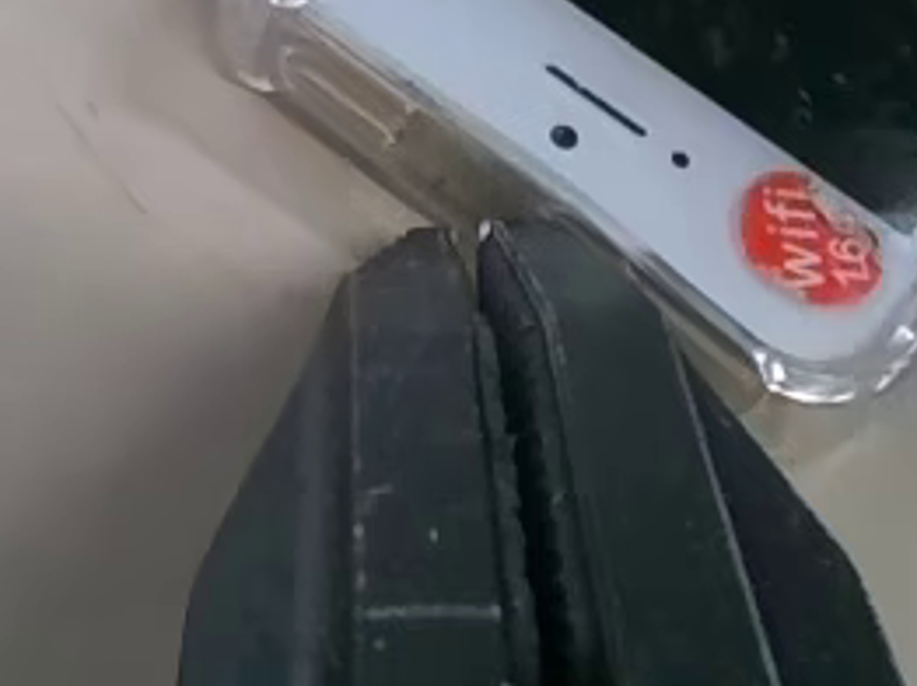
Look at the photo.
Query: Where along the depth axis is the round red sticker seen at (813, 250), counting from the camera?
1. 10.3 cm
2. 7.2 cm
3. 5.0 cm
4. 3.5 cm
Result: 1
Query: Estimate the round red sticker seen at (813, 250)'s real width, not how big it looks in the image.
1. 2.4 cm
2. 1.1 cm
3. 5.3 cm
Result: 2
